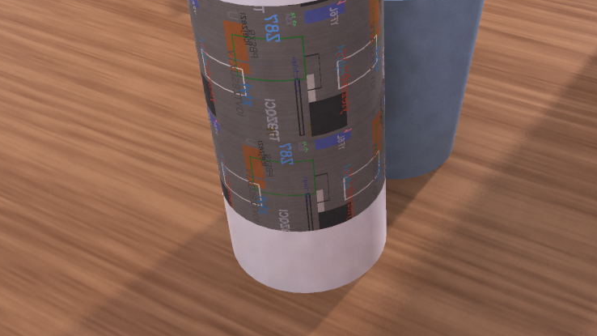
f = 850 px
* **nearest to cam (the point at [391, 112]|the point at [351, 152]):** the point at [351, 152]
* **the point at [366, 257] camera range:** 15 in
* **estimated depth of the point at [389, 62]:** 15 in
* **the point at [146, 94] depth:** 20 in
* **3D distance between the point at [236, 174] and the point at [146, 94]:** 7 in
* **range to the point at [299, 236]:** 14 in
